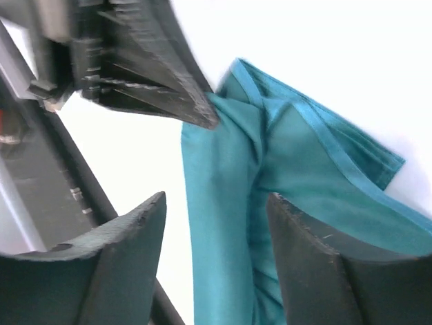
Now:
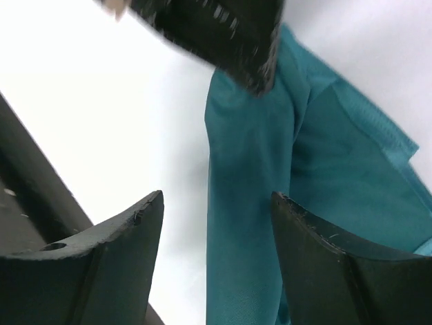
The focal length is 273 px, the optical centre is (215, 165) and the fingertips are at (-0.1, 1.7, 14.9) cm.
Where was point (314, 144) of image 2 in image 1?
[280, 163]
